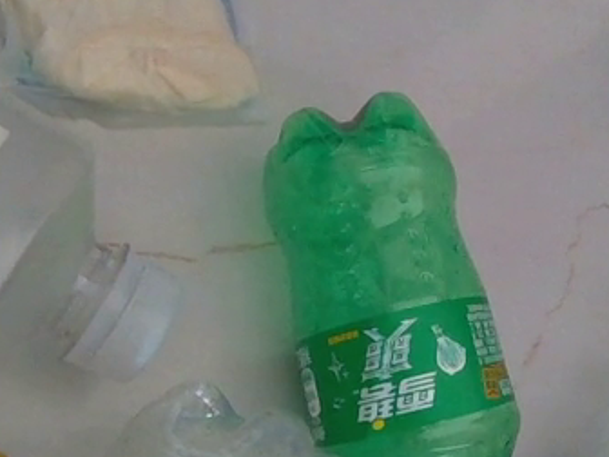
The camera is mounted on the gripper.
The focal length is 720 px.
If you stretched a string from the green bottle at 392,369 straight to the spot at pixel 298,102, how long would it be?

~12.1 cm

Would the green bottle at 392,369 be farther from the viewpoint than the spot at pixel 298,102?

no

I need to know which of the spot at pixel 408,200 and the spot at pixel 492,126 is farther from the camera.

the spot at pixel 492,126

